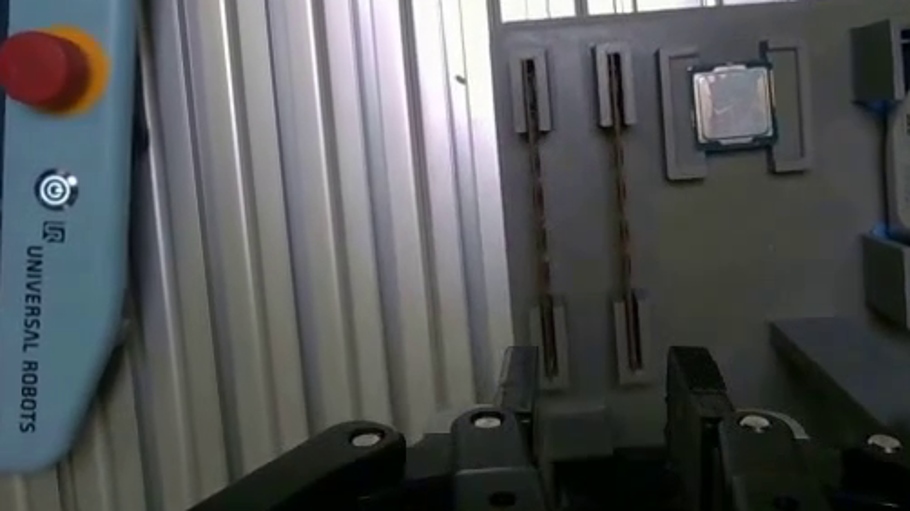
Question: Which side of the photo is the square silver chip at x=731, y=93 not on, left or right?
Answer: left

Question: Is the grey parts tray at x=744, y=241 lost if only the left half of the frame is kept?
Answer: yes

